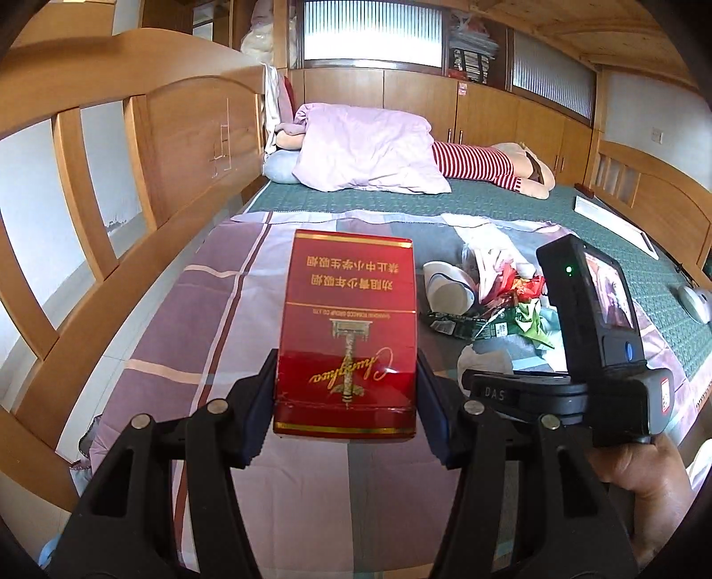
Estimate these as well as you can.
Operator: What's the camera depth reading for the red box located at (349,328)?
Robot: Roughly 10.6 cm from the viewpoint.
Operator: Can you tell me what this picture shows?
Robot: A black gripper holds a red box with gold lettering above a bed with a checked sheet, where a pile of wrappers, a pillow and a hand holding a black device can also be seen.
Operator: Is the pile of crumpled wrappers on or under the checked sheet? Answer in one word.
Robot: On
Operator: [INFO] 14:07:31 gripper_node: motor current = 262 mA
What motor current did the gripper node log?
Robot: The gripper node logged a motor current of 262 mA.
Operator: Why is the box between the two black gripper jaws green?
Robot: The box between the jaws isn't green; it is red with gold trim.
